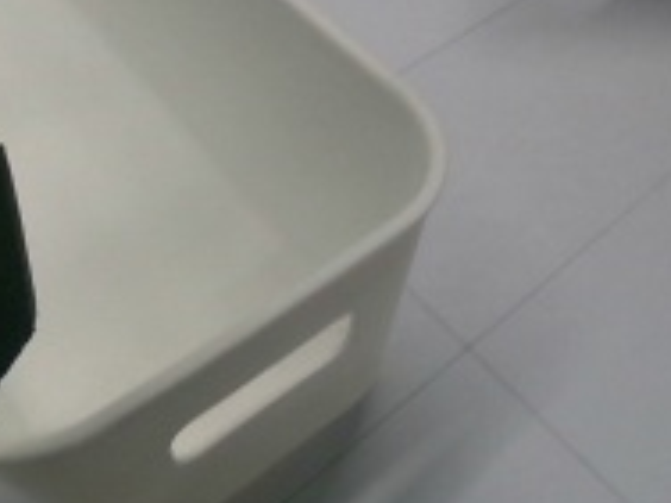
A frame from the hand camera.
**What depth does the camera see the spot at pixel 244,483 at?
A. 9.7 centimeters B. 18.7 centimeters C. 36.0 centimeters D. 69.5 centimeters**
B

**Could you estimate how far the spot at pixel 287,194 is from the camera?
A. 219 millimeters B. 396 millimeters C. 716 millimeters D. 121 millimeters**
A

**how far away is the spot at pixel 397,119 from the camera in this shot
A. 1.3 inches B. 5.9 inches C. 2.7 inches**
B

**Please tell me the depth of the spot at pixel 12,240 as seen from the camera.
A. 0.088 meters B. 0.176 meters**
A

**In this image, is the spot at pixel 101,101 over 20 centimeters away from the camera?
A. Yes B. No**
A

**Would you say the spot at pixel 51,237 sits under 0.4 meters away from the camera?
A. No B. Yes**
B

